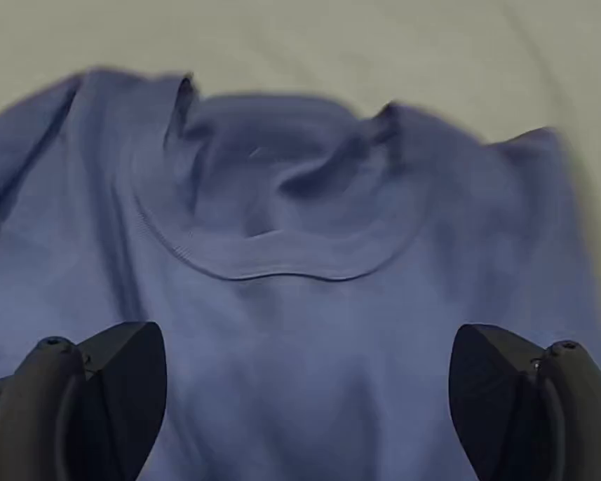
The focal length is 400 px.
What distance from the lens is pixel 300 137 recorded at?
0.609ft

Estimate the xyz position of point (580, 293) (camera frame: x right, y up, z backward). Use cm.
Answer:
(14.6, -3.5, -17.8)

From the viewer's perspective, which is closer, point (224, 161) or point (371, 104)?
point (224, 161)

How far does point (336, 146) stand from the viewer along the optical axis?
185 millimetres

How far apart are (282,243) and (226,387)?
0.209ft

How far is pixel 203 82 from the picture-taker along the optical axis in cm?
22.8

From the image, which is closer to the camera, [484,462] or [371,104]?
[484,462]

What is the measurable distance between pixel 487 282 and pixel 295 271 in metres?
0.086

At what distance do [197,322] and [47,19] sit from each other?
289 mm

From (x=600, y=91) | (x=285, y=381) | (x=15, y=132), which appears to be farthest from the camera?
(x=600, y=91)

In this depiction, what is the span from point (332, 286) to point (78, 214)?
0.121 m

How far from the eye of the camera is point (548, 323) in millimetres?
173

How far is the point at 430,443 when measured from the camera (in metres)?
0.145

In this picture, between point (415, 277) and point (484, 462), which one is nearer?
point (484, 462)

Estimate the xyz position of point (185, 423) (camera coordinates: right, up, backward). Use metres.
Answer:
(-0.043, -0.071, -0.140)

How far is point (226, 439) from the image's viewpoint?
14.0cm

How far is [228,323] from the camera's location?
162mm

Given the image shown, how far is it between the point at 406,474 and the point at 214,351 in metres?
0.088

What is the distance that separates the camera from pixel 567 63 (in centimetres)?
28.8

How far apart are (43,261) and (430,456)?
184 millimetres

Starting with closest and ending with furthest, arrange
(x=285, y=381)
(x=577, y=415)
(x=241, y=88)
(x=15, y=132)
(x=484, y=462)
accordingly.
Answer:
1. (x=577, y=415)
2. (x=484, y=462)
3. (x=285, y=381)
4. (x=15, y=132)
5. (x=241, y=88)

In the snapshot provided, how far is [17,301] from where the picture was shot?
15.3cm

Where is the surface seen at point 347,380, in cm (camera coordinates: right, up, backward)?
(1.8, -5.6, -15.2)
